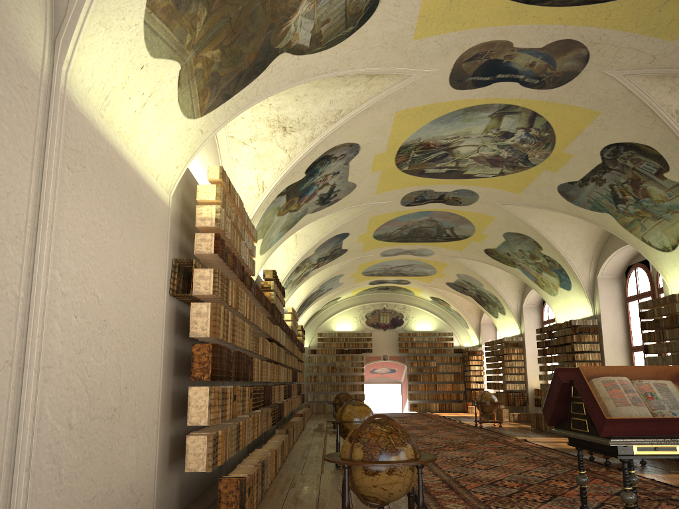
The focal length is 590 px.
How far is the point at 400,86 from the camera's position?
35.8ft

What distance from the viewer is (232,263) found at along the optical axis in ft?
30.0

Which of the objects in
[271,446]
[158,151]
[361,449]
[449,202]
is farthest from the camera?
[449,202]

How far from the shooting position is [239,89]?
7884 millimetres

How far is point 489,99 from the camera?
39.7 ft

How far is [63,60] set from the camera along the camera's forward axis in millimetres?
4552

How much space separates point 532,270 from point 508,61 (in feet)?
43.9

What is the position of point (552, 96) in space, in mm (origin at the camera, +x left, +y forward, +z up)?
(-4275, 11826, 3418)

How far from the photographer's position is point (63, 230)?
180 inches

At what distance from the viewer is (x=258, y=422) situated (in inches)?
479

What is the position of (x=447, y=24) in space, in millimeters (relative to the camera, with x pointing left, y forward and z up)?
(-1698, 9262, 3805)

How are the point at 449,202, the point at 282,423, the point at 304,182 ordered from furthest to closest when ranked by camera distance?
the point at 282,423 > the point at 449,202 > the point at 304,182

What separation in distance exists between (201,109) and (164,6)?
6.29 ft

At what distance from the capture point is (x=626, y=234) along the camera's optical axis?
631 inches

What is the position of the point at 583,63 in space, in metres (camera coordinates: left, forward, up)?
(-4.39, 10.59, 3.65)

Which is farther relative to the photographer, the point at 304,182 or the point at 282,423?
the point at 282,423

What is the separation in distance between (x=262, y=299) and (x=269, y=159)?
316 cm

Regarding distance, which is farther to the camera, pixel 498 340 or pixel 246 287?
pixel 498 340

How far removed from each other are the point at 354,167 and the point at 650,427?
956 centimetres

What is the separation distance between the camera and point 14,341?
4.01 m

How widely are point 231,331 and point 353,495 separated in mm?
3366

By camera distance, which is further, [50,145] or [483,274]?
[483,274]

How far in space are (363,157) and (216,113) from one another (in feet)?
21.2
